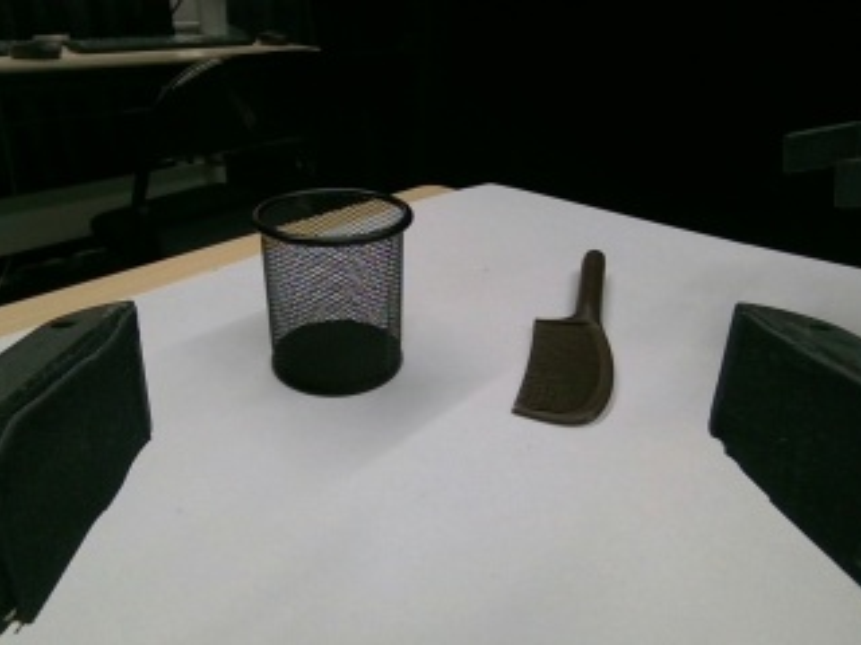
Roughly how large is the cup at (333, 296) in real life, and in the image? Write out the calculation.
True size ≈ 12.7 cm
Endpoints: (333, 189), (333, 393)
Apparent size = 393 - 189 = 204 px
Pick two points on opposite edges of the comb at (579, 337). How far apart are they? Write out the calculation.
True size ≈ 5.1 cm
Endpoints: (533, 326), (609, 345)
Apparent size = sqrt((609 - 533)^2 + (345 - 326)^2) = 78 px
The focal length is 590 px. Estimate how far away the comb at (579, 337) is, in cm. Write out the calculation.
Distance = focal length * true size / apparent size = 590 * 5.1 / 78 = 38.6 cm
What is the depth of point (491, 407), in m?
0.34
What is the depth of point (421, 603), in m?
0.23
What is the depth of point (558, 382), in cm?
34.9
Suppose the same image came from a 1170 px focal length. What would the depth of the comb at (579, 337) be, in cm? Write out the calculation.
Distance = focal length * true size / apparent size = 1170 * 5.1 / 78 = 76.5 cm
